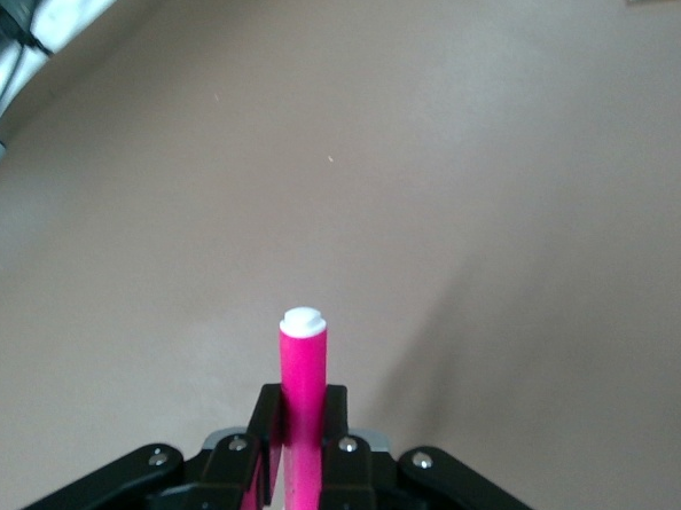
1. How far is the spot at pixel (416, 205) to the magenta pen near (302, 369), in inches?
~10.9 inches
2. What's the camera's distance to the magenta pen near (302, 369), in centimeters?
~14.3 centimeters
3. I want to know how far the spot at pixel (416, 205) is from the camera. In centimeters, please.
~39.6 centimeters
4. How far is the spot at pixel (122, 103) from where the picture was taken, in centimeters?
~43.6 centimeters
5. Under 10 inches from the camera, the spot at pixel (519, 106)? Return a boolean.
false
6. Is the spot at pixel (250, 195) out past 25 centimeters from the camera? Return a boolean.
true
